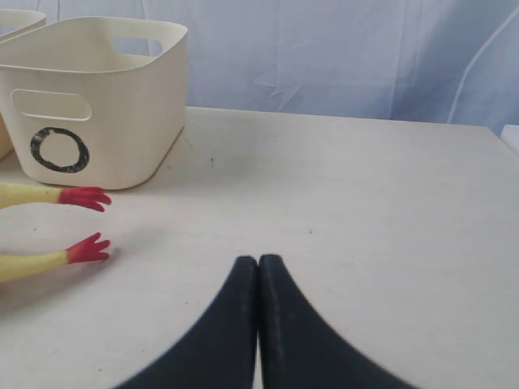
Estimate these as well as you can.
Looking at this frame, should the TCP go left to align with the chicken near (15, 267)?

yes

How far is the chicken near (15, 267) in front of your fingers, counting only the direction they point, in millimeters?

around 177 mm

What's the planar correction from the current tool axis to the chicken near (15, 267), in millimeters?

192 mm left / 107 mm down

